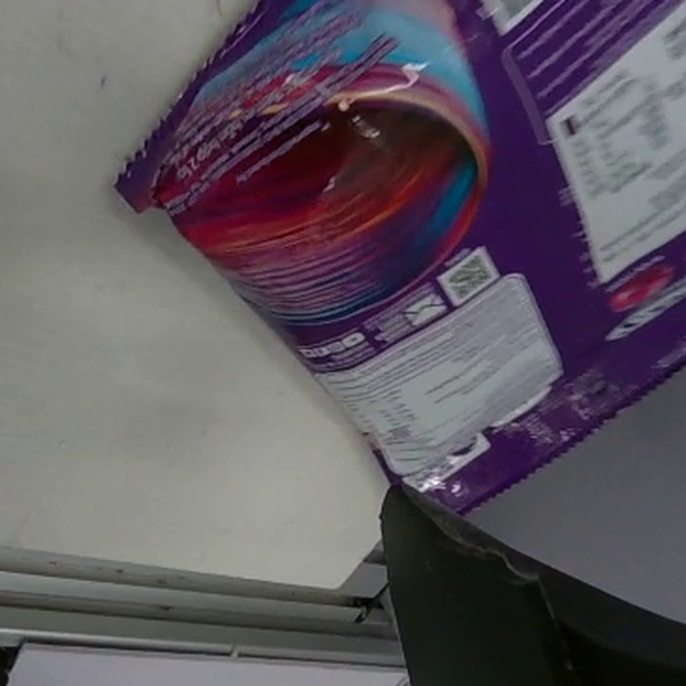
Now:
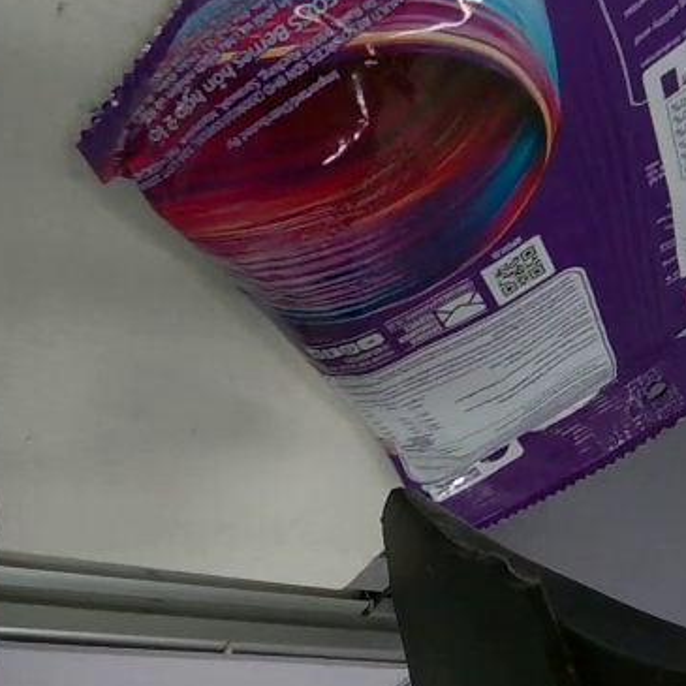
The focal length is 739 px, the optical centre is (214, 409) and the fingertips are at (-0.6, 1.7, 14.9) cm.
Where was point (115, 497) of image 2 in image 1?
[133, 498]
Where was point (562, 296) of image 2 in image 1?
[508, 298]
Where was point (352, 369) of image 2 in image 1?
[339, 365]
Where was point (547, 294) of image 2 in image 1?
[495, 296]
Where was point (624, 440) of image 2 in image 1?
[574, 432]
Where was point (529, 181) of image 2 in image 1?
[470, 204]
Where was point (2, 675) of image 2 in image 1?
[30, 678]
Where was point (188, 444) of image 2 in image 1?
[198, 445]
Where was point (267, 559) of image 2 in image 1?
[267, 558]
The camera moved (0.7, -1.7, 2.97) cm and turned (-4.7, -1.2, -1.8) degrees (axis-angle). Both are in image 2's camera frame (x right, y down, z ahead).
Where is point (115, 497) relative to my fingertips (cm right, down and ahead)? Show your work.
In image 1: (133, 498)
Lens distortion: small
Corrected for the turn = (133, 498) rotated by (4.7, 1.2, 1.8) degrees = (147, 435)
Parallax in y = 435 - 497 = -62 px
Pixels from centre = 435 - 409 = 26 px
Depth = (focal length · move down - pixels from centre · move ahead) / parallax = (739 · (-1.7) - 26 · 2.97) / (-62) = (-1256.3 - 77.22) / (-62) = -1333.52 / (-62) = 21.5 cm
Right of the camera = (x - centre x) · depth / focal length = (115 - 214) · 21.5 / 739 = -2.9 cm
Down from the camera = (y - centre y) · depth / focal length = (497 - 409) · 21.5 / 739 = 2.6 cm
Offset = (right, down, depth) - fingertips = (-2.9, 2.6, 21.5) - (-0.6, 1.7, 14.9) = (-2.3, 0.9, 6.6) cm
Would closing now pinch that exact spot? no
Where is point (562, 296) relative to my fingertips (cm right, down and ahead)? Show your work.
In image 1: (508, 298)
Lens distortion: small
Corrected for the turn = (508, 298) rotated by (4.7, 1.2, 1.8) degrees = (535, 244)
Parallax in y = 244 - 296 = -52 px
Pixels from centre = 244 - 409 = -165 px
Depth = (focal length · move down - pixels from centre · move ahead) / parallax = (739 · (-1.7) - (-165) · 2.97) / (-52) = (-1256.3 - (-490.05)) / (-52) = -766.25 / (-52) = 14.7 cm
Right of the camera = (x - centre x) · depth / focal length = (562 - 214) · 14.7 / 739 = 6.9 cm
Down from the camera = (y - centre y) · depth / focal length = (296 - 409) · 14.7 / 739 = -2.2 cm
Offset = (right, down, depth) - fingertips = (6.9, -2.2, 14.7) - (-0.6, 1.7, 14.9) = (7.5, -3.9, -0.2) cm
Would closing now pinch that exact spot? no
